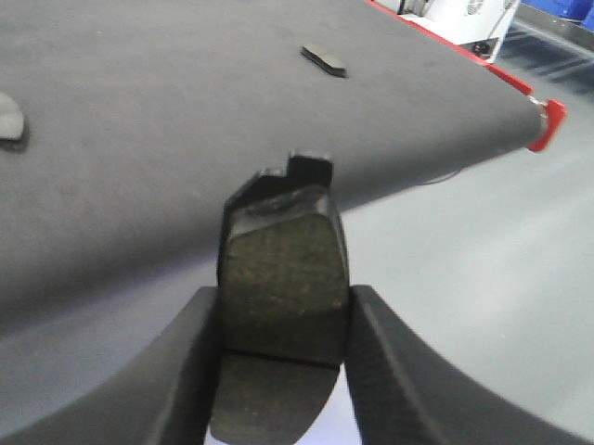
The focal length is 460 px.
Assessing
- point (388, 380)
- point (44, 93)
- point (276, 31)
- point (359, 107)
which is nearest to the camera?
point (388, 380)

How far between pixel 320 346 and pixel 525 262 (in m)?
1.710

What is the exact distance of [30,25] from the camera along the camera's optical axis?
2.444 ft

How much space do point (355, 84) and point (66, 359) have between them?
3.294 feet

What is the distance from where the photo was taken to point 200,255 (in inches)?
19.86

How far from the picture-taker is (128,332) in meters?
1.256

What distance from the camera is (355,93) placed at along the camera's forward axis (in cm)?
71.7

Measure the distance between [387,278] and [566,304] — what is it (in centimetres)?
57.7

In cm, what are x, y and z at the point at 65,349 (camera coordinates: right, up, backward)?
(-57.2, -38.2, -120.4)

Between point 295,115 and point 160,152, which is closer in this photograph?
point 160,152

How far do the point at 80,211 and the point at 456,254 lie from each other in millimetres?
1397

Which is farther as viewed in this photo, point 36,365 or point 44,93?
point 36,365

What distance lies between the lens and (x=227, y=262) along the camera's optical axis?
11.0cm

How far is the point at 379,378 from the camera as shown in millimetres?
86

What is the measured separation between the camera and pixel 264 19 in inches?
35.27

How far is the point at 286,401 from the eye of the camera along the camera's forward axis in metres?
0.121

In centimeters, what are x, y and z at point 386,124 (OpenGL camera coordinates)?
(14.8, 11.4, -66.4)

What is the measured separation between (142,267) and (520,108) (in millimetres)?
654

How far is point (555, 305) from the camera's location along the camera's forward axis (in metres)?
1.470

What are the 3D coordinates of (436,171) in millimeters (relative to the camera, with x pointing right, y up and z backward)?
(223, 46, -670)

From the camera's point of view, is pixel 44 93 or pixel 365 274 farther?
pixel 365 274

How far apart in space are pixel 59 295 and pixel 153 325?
89.3cm

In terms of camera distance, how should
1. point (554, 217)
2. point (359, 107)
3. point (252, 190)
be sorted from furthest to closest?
point (554, 217) → point (359, 107) → point (252, 190)
